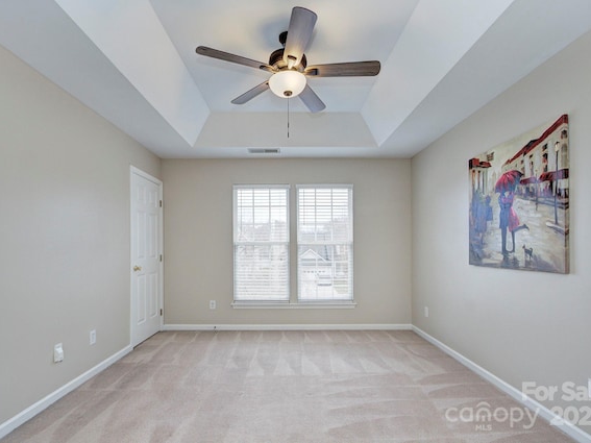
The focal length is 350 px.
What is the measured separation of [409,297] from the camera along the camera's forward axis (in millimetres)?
4970

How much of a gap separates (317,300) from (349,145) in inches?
85.1

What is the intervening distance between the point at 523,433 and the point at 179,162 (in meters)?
4.70

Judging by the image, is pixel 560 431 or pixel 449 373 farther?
pixel 449 373

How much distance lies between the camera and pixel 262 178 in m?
5.00

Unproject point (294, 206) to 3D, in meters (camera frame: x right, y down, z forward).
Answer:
(-0.01, -0.21, 5.00)

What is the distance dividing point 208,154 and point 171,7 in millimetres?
2344

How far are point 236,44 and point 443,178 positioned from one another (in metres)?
2.61

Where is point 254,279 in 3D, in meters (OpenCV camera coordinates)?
(-0.57, 0.82, 4.97)

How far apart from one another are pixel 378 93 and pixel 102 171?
2.87 metres

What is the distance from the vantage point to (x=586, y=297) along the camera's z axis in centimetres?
212

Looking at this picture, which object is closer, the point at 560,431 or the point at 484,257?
the point at 560,431

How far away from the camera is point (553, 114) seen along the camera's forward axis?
7.77 feet

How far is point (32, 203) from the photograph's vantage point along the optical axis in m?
2.52

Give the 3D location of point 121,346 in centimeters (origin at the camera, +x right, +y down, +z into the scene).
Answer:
(-187, 134, 378)

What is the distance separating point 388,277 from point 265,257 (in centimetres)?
176

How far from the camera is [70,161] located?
2.95 meters

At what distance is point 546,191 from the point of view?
2.41 meters

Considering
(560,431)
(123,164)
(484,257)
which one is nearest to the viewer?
(560,431)

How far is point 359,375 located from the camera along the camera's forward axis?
3.26 meters

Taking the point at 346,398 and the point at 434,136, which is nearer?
the point at 346,398

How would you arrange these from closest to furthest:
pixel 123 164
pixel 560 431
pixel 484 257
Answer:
pixel 560 431 → pixel 484 257 → pixel 123 164

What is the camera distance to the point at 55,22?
75.4 inches
